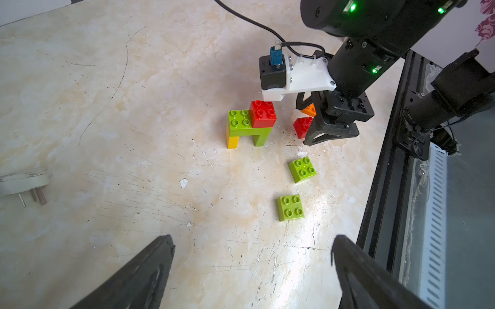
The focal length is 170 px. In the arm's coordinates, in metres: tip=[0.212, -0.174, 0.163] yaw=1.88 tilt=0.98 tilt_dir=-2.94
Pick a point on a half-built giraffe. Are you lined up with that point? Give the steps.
Half-built giraffe: pixel (250, 122)
Going straight down, the gripper lands at: (231, 247)
Error right in the picture ≈ 0.017 m
Error up in the picture ≈ 0.151 m
Picture right, in the arm's axes = (cos(yaw), sin(yaw)) = (cos(1.88), sin(1.88)) = (-0.304, 0.953)
Picture up, in the arm's axes = (-sin(yaw), cos(yaw)) = (-0.953, -0.304)
Move = error right × picture right + error up × picture up = 0.017 × (-0.304, 0.953) + 0.151 × (-0.953, -0.304) = (-0.149, -0.030) m
Target = tip + move = (0.212, -0.174) + (-0.149, -0.030) = (0.063, -0.204) m
Length of the move = √((-0.149)² + (-0.030)²) = 0.152 m
Lined up (within 0.02 m)? 0.152 ≥ 0.02, so no
